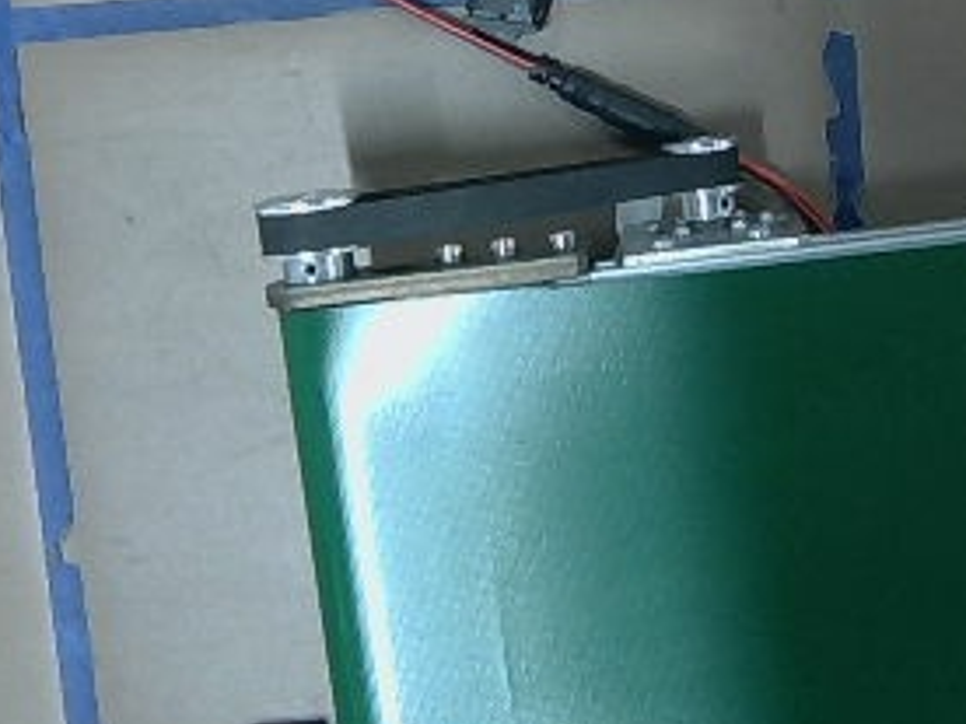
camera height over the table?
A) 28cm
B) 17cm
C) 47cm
C) 47cm
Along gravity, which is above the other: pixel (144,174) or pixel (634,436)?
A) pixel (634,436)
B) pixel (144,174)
A) pixel (634,436)
